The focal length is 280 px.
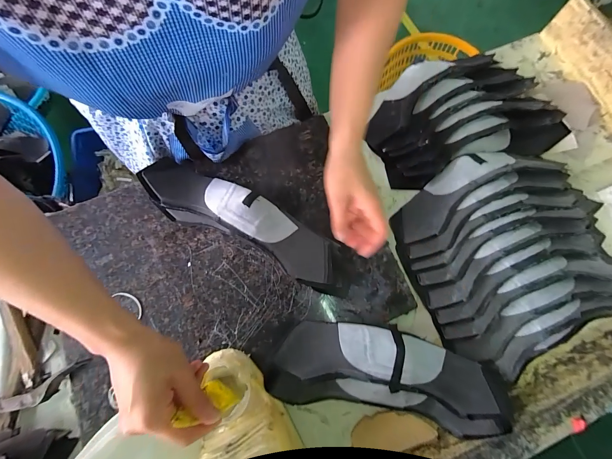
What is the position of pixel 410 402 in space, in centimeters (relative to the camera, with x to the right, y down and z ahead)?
(14.7, 24.4, 39.1)

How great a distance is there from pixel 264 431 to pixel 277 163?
1.223ft

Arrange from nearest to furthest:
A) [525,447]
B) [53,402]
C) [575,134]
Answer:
[525,447]
[53,402]
[575,134]

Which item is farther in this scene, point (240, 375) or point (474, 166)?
point (474, 166)

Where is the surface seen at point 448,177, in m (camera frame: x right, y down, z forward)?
(0.236, -0.086, 0.460)

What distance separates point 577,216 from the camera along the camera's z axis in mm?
434

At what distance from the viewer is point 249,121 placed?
41.3cm

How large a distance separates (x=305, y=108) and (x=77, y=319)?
44.5cm

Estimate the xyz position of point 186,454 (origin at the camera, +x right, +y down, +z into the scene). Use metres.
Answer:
(-0.141, 0.266, 0.328)

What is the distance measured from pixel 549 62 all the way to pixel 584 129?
0.160m

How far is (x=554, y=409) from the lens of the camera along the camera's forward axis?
1.160 feet

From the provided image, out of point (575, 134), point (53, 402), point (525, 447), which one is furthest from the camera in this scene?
point (575, 134)

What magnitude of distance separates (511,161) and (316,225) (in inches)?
12.91

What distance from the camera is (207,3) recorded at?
0.182m

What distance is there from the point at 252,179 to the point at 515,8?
192.6cm

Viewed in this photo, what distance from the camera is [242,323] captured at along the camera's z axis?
0.408 metres

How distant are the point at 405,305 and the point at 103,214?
494 millimetres

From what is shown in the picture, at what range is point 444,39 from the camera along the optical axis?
117.5cm

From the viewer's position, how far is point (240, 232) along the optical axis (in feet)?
1.339

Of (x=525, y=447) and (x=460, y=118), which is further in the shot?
(x=460, y=118)

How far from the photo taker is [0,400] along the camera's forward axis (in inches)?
14.85

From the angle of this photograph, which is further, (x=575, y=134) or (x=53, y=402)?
(x=575, y=134)

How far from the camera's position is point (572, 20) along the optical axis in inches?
19.92
